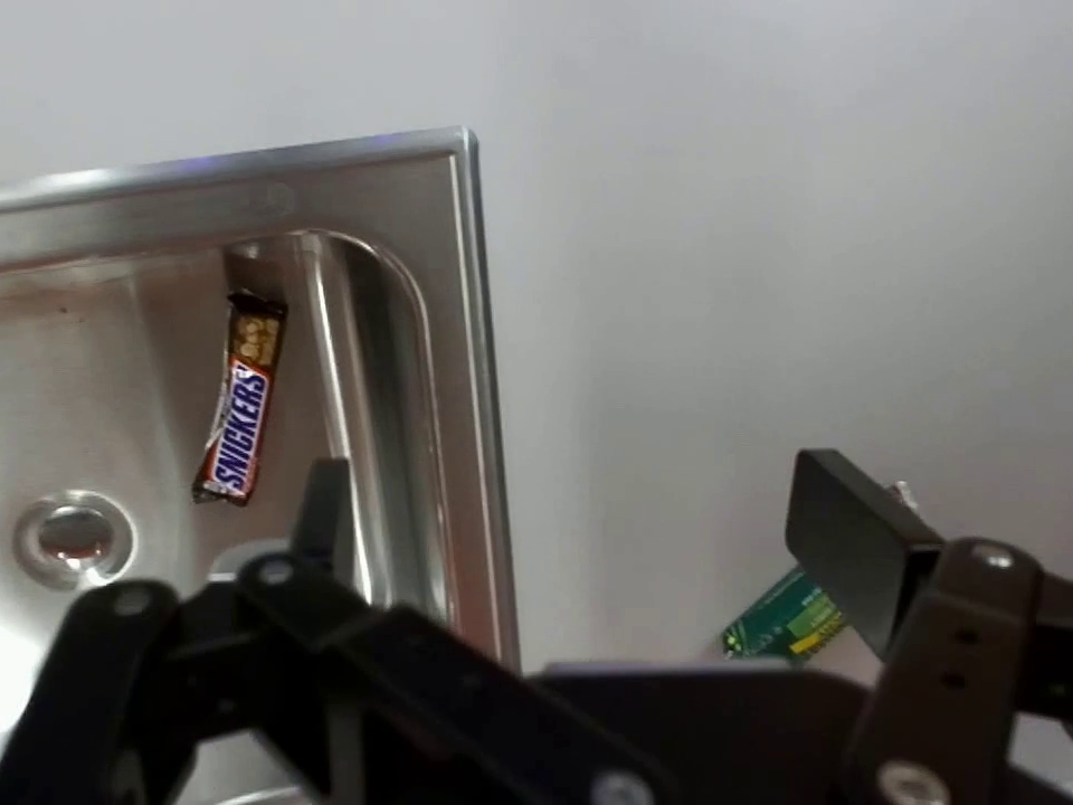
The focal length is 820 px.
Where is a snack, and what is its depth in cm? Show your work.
Position in the image: (224, 482)
Opposite edges: (221, 499), (259, 297)
Size in the image = √((259 - 221)² + (499 - 297)²) = 206 px
Physical size ≈ 12.7 cm
Depth = focal length × physical size / size in the image = 820 × 12.7 / 206 = 50.6 cm
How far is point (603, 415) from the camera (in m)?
0.409
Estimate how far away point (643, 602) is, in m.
0.455
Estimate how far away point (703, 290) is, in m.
0.395
